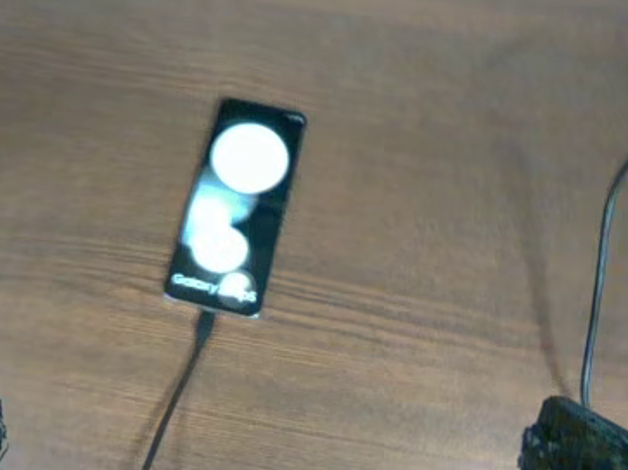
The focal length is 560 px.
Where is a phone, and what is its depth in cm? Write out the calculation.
Pixel: (217, 277)
Edges: (191, 195), (282, 217)
Size in pixels = sqrt((282 - 191)^2 + (217 - 195)^2) = 94 px
True size: about 7.0 cm
Distance from the camera = focal length * true size / size in pixels = 560 * 7.0 / 94 = 41.7 cm
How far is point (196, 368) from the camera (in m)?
0.383
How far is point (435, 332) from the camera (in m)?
0.396
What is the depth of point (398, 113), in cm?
45.7
